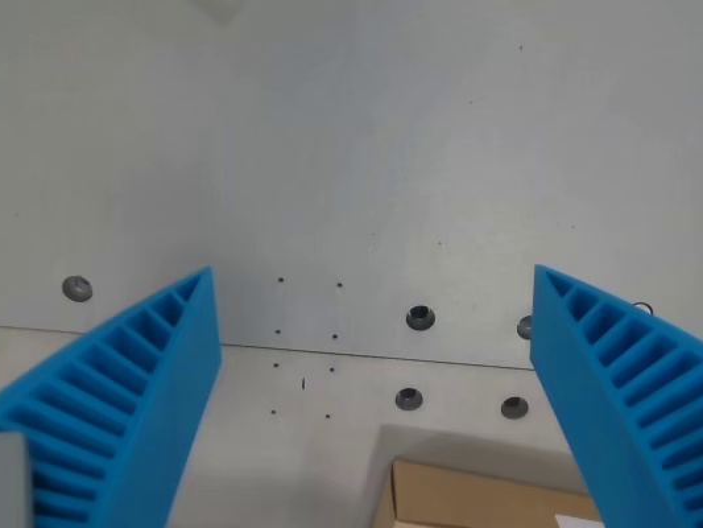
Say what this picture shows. Two blue ribbed gripper fingers are held over a pale grey surface with holes in it, with part of a cardboard box at the bottom edge.
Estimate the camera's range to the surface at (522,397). 20.5 inches
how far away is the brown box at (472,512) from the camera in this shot 19.8 inches
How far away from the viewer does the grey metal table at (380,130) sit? 17.7 inches
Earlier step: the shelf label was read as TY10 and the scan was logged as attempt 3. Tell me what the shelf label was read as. The shelf label was read as TY10.
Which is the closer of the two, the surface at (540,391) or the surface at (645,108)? the surface at (645,108)
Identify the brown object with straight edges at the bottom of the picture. It is a cardboard box, only partly in view.
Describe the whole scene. The camera looks down past two blue, slotted gripper fingers at a mostly bare, light grey surface. A thin seam runs across the surface, with several large dark holes and rows of small ones near it. Part of an open cardboard box is visible at the bottom, casting a soft shadow.
